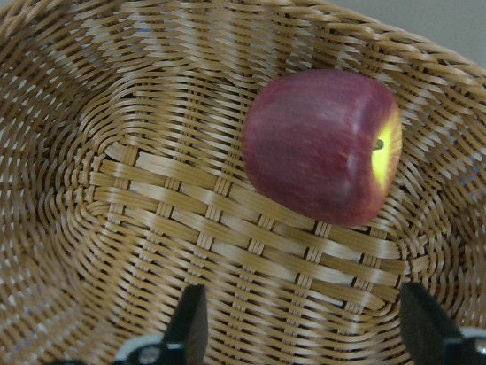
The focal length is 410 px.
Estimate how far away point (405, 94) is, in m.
0.227
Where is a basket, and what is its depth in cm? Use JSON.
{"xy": [127, 69], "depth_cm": 26.1}
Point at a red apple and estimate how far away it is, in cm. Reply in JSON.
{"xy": [321, 137], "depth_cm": 19.0}
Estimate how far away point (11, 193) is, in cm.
24.5
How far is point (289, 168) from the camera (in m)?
0.198
